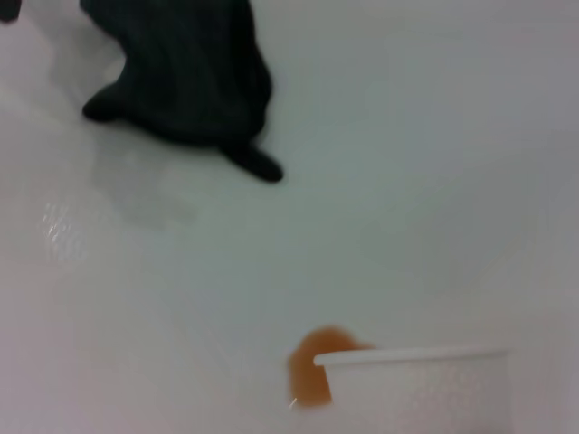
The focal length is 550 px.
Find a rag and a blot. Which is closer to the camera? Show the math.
Rag: at (185, 73), depth ≈ 30.3 cm
Blot: at (312, 371), depth ≈ 25.2 cm
Depths: 25.2 < 30.3
Answer: blot
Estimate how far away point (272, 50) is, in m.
0.339
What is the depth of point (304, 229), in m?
0.285
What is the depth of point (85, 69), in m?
0.337
